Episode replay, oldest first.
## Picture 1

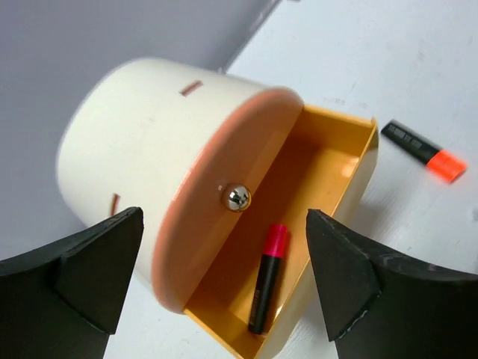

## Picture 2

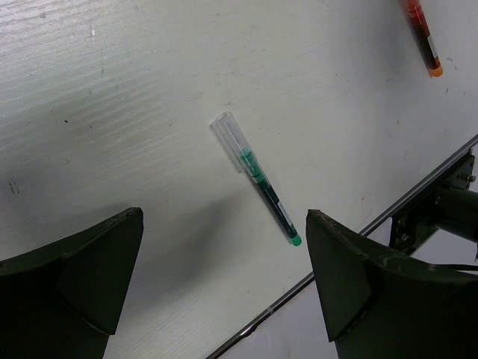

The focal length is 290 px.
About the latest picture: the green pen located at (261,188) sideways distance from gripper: 2.6 cm right
